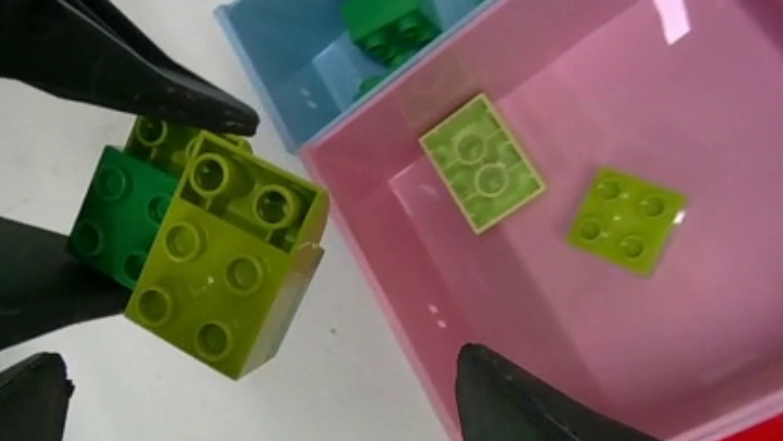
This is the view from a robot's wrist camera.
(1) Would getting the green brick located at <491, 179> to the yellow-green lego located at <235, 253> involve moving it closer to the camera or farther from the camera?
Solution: closer
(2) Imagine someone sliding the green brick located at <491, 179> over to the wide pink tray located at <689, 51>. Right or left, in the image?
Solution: right
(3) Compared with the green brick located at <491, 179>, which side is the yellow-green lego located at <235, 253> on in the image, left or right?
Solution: left
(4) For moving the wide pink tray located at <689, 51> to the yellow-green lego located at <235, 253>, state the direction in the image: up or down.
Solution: down
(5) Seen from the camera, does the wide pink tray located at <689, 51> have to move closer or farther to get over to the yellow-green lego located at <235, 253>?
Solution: closer
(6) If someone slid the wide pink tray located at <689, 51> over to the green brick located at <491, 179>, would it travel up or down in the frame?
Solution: down
